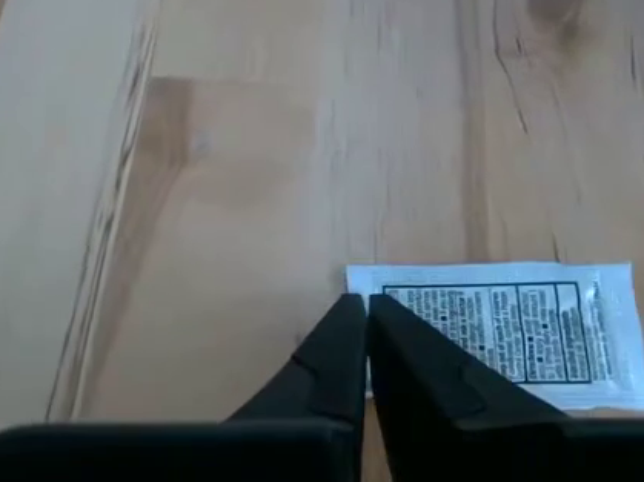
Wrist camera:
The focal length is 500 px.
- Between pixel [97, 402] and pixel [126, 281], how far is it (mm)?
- 24 mm.
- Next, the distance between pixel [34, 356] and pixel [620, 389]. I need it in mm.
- 118 mm.
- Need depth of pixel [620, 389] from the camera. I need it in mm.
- 103 mm.
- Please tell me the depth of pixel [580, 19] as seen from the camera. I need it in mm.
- 124 mm.
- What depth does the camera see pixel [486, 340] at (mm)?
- 104 mm.
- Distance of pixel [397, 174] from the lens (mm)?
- 111 mm.
